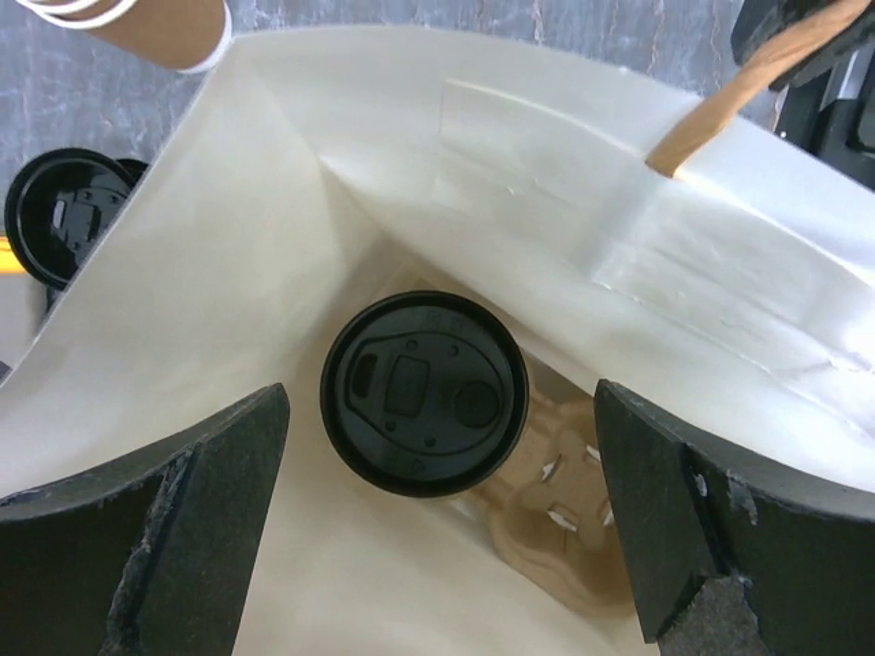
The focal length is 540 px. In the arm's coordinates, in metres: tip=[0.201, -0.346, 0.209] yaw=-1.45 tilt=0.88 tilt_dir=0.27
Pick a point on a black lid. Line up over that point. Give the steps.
Black lid: at (69, 194)
Where the gripper would land: (472, 373)
Error right in the image ≈ -0.271 m
Error up in the image ≈ 0.106 m
Image right, in the arm's axes = (cos(yaw), sin(yaw)) = (cos(-1.45), sin(-1.45)) = (0.121, -0.993)
Image up, in the arm's axes = (-sin(yaw), cos(yaw)) = (0.993, 0.121)
Move = error right × image right + error up × image up = -0.271 × (0.121, -0.993) + 0.106 × (0.993, 0.121) = (0.072, 0.282) m
New position = tip + move = (0.201, -0.346) + (0.072, 0.282) = (0.273, -0.064) m
Distance to move = √(0.072² + 0.282²) = 0.291 m
Lined up before moving (within 0.02 m)? 0.291 ≥ 0.02, so no
